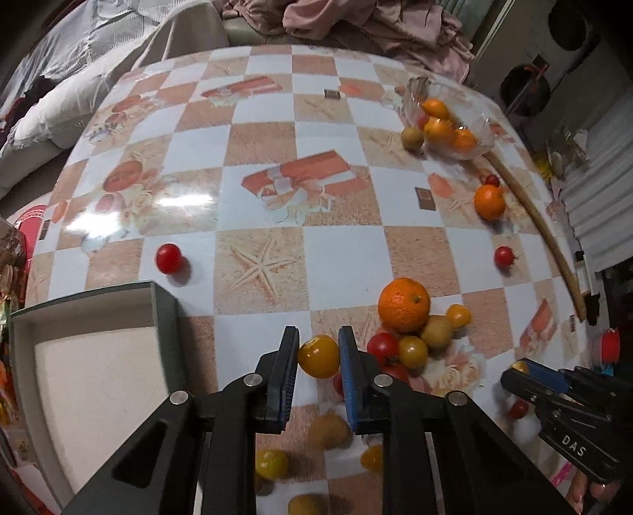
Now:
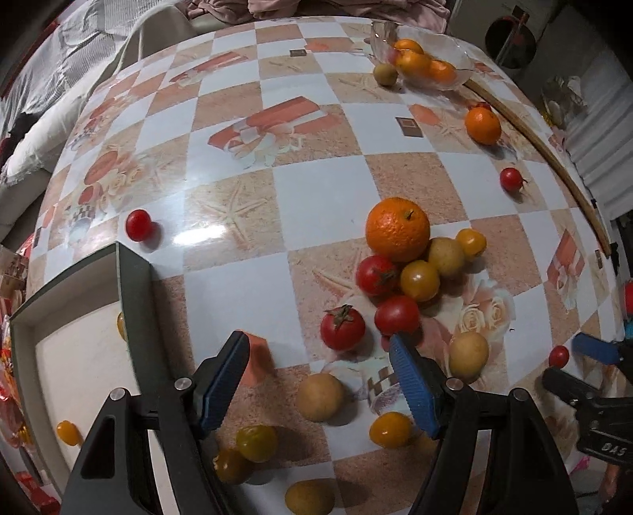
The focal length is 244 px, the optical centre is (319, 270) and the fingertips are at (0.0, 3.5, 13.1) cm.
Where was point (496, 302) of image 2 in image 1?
[471, 364]
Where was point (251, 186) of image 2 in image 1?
[282, 242]
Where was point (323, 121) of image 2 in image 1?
[352, 184]
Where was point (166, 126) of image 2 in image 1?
[197, 150]
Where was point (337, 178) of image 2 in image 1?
[359, 247]
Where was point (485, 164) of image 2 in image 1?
[484, 240]
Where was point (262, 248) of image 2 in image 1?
[289, 305]
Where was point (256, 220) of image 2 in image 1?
[285, 277]
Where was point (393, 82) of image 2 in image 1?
[418, 147]
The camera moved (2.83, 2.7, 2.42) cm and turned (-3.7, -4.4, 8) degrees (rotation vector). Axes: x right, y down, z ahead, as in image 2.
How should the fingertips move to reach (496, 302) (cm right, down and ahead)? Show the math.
Same point in image 1: (471, 364)
Lens distortion: too large to triangulate
Estimated depth: about 13.6 cm
Right of the camera: about 12.3 cm
Down from the camera: about 2.2 cm
From the fingertips = (right, down, depth) - fingertips = (12.3, 2.2, 13.6) - (0.0, 3.5, 13.1) = (12.3, -1.3, 0.5) cm
Between the fingers? no
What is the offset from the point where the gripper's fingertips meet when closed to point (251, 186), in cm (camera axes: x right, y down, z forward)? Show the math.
Same point in image 1: (282, 242)
Lens distortion: too large to triangulate
Estimated depth: about 15.1 cm
Right of the camera: about -4.5 cm
Down from the camera: about -5.6 cm
From the fingertips = (right, down, depth) - fingertips = (-4.5, -5.6, 15.1) - (0.0, 3.5, 13.1) = (-4.5, -9.1, 2.0) cm
Between the fingers? no
